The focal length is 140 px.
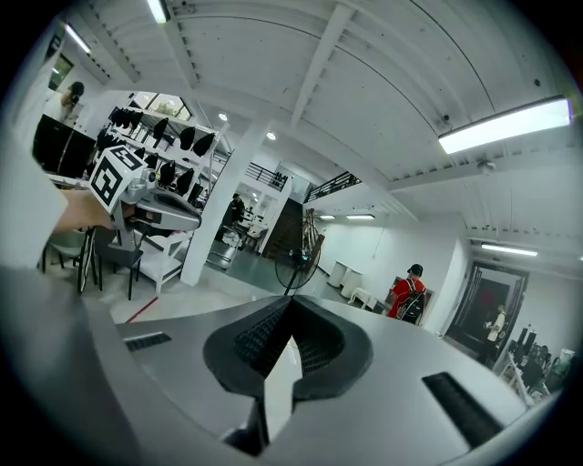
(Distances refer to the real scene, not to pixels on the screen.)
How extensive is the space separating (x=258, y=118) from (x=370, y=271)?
4.120 m

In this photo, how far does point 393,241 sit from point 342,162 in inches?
95.38

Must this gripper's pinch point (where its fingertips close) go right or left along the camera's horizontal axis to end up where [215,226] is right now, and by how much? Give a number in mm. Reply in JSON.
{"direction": "left", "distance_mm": 1058}

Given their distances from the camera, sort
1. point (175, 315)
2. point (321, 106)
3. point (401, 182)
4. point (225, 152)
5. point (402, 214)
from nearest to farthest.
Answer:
point (175, 315) < point (321, 106) < point (225, 152) < point (401, 182) < point (402, 214)

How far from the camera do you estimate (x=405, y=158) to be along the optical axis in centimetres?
152.9

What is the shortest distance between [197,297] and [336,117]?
3012 millimetres

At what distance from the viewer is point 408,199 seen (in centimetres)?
230.9

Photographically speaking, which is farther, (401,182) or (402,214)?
(402,214)

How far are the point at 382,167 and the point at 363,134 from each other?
2.461ft

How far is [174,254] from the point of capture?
131.8cm

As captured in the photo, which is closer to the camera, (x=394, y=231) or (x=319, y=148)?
(x=319, y=148)

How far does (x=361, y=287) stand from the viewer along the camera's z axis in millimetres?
3369

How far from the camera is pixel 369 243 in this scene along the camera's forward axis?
375.7 centimetres

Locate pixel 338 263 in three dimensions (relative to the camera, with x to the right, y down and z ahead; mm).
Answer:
(1395, 1041, 4058)

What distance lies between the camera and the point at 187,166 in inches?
43.73

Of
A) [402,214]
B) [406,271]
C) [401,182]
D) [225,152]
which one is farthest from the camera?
[402,214]

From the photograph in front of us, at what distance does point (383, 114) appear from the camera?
1124 mm

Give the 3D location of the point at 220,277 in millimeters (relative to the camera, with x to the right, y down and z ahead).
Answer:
(-1093, 721, 1892)

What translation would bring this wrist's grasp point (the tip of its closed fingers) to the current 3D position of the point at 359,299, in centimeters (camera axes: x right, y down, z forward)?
(173.8, 178.3, 306.4)

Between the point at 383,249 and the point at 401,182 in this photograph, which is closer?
the point at 401,182

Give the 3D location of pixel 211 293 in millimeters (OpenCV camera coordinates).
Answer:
(-1154, 909, 1693)

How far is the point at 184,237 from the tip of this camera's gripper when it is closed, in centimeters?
196.0

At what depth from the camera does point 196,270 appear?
1.670 metres

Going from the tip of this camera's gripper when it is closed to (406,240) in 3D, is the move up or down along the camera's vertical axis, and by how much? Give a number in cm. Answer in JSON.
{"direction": "down", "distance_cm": 20.3}

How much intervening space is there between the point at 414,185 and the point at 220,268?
129.82 inches

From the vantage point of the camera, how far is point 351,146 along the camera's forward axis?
76.45 inches

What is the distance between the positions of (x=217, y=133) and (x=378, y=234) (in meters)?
4.165
